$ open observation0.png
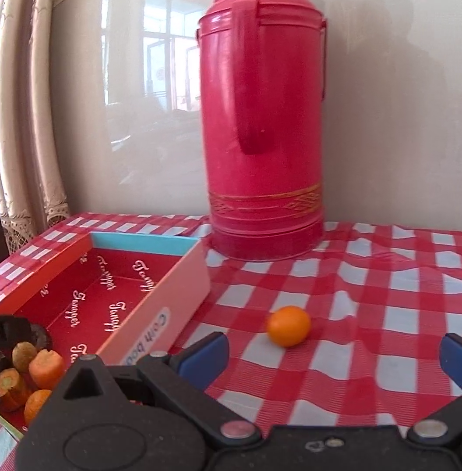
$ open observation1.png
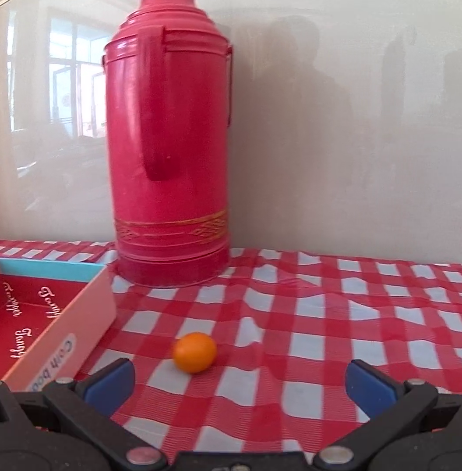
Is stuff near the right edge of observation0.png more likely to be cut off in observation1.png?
no
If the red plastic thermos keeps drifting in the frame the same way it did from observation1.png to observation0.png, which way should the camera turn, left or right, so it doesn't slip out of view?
right
